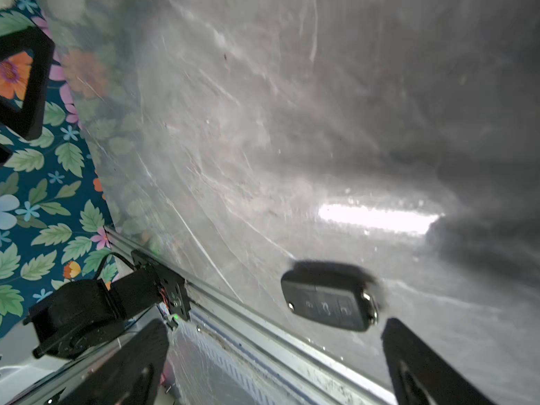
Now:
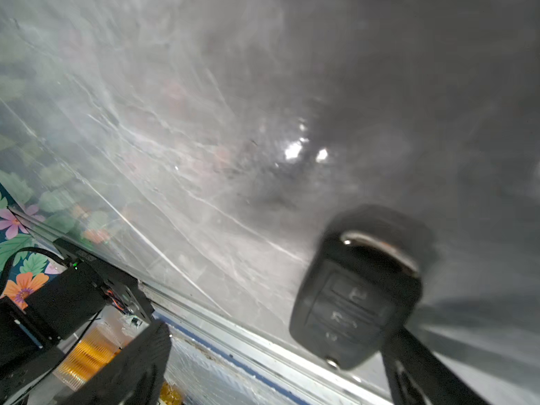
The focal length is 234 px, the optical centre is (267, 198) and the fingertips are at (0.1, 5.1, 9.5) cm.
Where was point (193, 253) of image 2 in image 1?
[226, 251]
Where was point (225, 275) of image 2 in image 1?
[242, 266]
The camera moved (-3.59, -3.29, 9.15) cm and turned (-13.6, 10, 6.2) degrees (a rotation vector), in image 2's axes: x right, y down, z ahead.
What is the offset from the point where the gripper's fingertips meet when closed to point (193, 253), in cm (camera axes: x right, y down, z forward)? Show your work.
Same point in image 1: (226, 251)
Lens distortion: small
Without the rotation = (226, 251) rotated by (13.6, -10, -6.2) degrees = (187, 202)
Parallax in y = 202 − 253 = -51 px
Pixels from centre = 202 − 198 = 4 px
Depth = (focal length × move down − pixels from centre × move ahead) / parallax = (234 × (-3.29) − 4 × 9.15) / (-51) = (-769.86 − 36.6) / (-51) = -806.46 / (-51) = 15.8 cm
Right of the camera ≈ -5.0 cm
Down from the camera ≈ 3.5 cm
From the fingertips = (right, down, depth) − fingertips = (-5.0, 3.5, 15.8) − (0.1, 5.1, 9.5) = (-5.1, -1.6, 6.3) cm
Between the fingers? no
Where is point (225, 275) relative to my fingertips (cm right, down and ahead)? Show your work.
Same point in image 1: (242, 266)
Lens distortion: small
Without the rotation = (242, 266) rotated by (13.6, -10, -6.2) degrees = (206, 214)
Parallax in y = 214 − 275 = -61 px
Pixels from centre = 214 − 198 = 16 px
Depth = (focal length × move down − pixels from centre × move ahead) / parallax = (234 × (-3.29) − 16 × 9.15) / (-61) = (-769.86 − 146.4) / (-61) = -916.26 / (-61) = 15.0 cm
Right of the camera ≈ -2.7 cm
Down from the camera ≈ 4.6 cm
From the fingertips = (right, down, depth) − fingertips = (-2.7, 4.6, 15.0) − (0.1, 5.1, 9.5) = (-2.8, -0.5, 5.5) cm
Between the fingers? no
